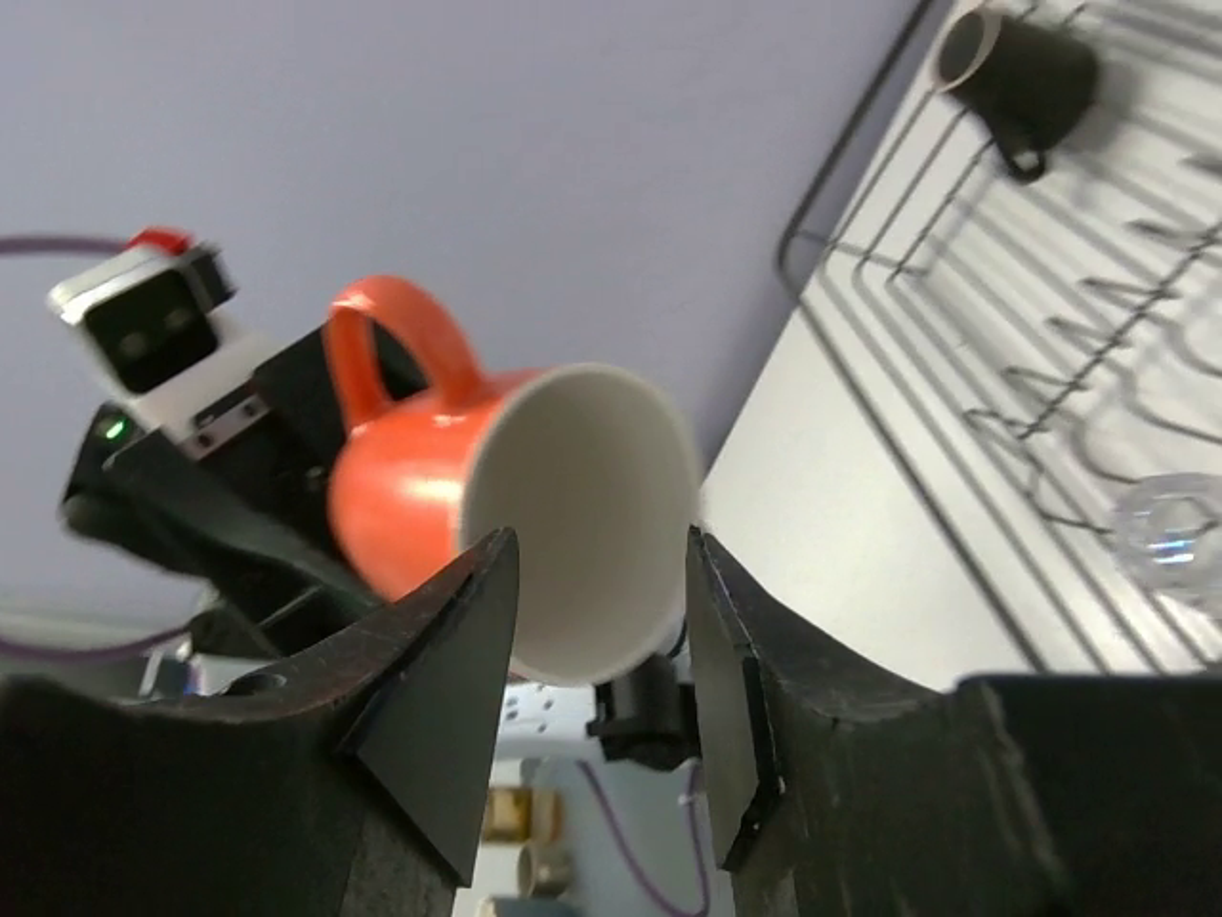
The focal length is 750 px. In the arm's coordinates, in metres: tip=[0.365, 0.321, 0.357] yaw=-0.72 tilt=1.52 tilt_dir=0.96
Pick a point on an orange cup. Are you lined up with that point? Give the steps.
Orange cup: pixel (575, 457)
Going straight down, the gripper lands: right of the picture
Offset right in the picture ≈ -0.040 m
Offset up in the picture ≈ 0.047 m
Picture right, in the arm's axes = (cos(yaw), sin(yaw)) = (cos(-0.72), sin(-0.72)) = (0.752, -0.659)
Picture up, in the arm's axes = (-sin(yaw), cos(yaw)) = (0.659, 0.752)
Move = offset right * picture right + offset up * picture up = -0.040 * (0.752, -0.659) + 0.047 * (0.659, 0.752) = (0.001, 0.062) m
New position = tip + move = (0.365, 0.321) + (0.001, 0.062) = (0.366, 0.383) m
Length of the move = sqrt(0.001^2 + 0.062^2) = 0.062 m
Lined up (within 0.02 m)? 0.062 >= 0.02, so no
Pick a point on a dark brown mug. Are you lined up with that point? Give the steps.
Dark brown mug: pixel (1020, 75)
Going straight down, the gripper lands: right of the picture
Offset right in the picture ≈ 0.004 m
Offset up in the picture ≈ 0.357 m
Picture right, in the arm's axes = (cos(yaw), sin(yaw)) = (cos(-0.72), sin(-0.72)) = (0.752, -0.659)
Picture up, in the arm's axes = (-sin(yaw), cos(yaw)) = (0.659, 0.752)
Move = offset right * picture right + offset up * picture up = 0.004 * (0.752, -0.659) + 0.357 * (0.659, 0.752) = (0.238, 0.266) m
New position = tip + move = (0.365, 0.321) + (0.238, 0.266) = (0.603, 0.587) m
Length of the move = sqrt(0.238^2 + 0.266^2) = 0.357 m
Lined up (within 0.02 m)? 0.357 >= 0.02, so no
